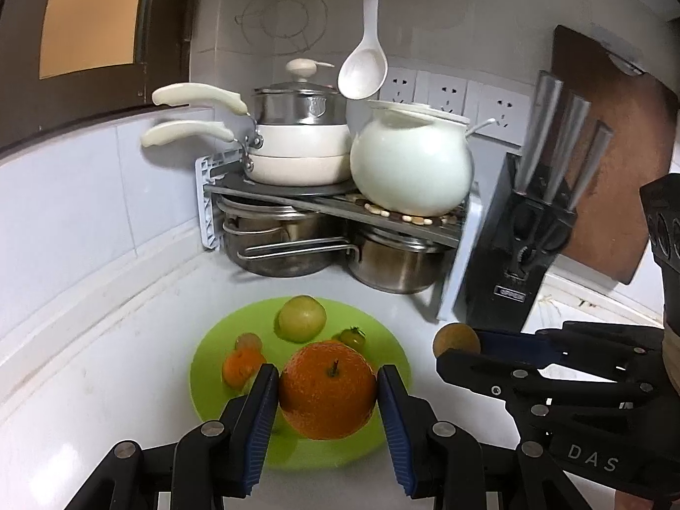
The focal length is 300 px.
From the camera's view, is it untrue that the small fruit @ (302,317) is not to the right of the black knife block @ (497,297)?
no
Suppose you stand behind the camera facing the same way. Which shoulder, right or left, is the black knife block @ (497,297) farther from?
left
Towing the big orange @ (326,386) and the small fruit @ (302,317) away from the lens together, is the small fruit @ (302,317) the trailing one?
no
